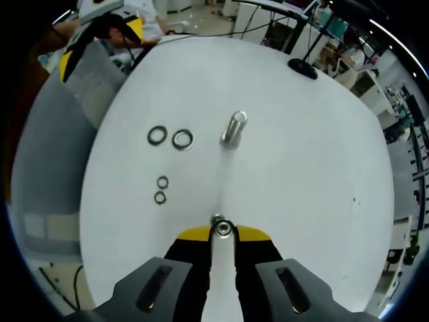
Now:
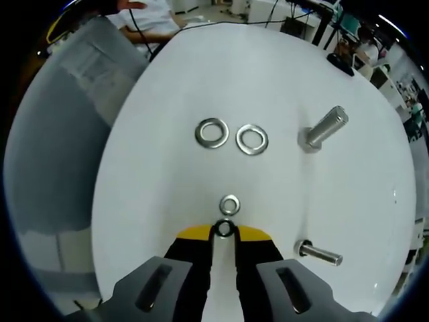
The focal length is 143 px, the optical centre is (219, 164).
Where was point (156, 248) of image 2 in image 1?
[121, 210]
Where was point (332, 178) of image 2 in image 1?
[254, 169]
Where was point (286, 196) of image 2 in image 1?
[205, 179]
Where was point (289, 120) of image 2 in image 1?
[218, 124]
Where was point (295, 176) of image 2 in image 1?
[215, 165]
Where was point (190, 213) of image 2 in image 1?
[142, 186]
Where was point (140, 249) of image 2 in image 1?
[112, 212]
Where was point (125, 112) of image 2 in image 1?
[109, 119]
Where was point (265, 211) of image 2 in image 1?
[188, 188]
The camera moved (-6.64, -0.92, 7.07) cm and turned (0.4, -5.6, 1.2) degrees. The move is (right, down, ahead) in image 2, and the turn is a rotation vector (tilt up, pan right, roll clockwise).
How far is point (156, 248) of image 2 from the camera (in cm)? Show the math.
In image 1: (121, 210)
Lens distortion: too large to triangulate
Depth by eye ≈ 11.4 cm
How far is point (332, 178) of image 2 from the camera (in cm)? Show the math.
In image 1: (254, 169)
Lens distortion: too large to triangulate
Depth by eye ≈ 13.4 cm
